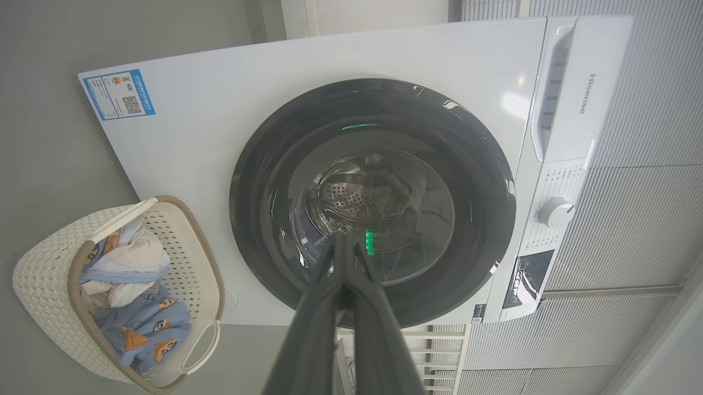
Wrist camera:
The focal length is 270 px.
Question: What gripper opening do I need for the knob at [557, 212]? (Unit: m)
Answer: I'd estimate 0.052 m.

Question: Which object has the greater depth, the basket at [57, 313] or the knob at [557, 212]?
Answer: Looks like the knob.

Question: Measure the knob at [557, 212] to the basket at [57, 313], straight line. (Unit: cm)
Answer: I'd say 73.9 cm.

